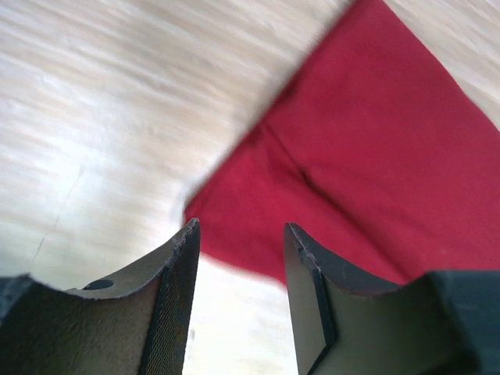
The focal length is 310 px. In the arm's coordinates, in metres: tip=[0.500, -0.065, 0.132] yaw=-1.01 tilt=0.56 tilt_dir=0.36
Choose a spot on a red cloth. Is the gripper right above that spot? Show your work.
Red cloth: at (372, 152)
Going straight down, the gripper lands at: (227, 169)
Error right in the picture ≈ 0.121 m
Error up in the picture ≈ 0.012 m
Picture right, in the arm's axes = (cos(yaw), sin(yaw)) = (cos(-1.01), sin(-1.01)) = (0.532, -0.847)
Picture up, in the arm's axes = (-sin(yaw), cos(yaw)) = (0.847, 0.532)
Move = error right × picture right + error up × picture up = 0.121 × (0.532, -0.847) + 0.012 × (0.847, 0.532) = (0.075, -0.096) m
New position = tip + move = (0.500, -0.065) + (0.075, -0.096) = (0.575, -0.161) m
Distance to move = √(0.075² + (-0.096)²) = 0.122 m
Lined up (within 0.02 m)? 0.122 ≥ 0.02, so no
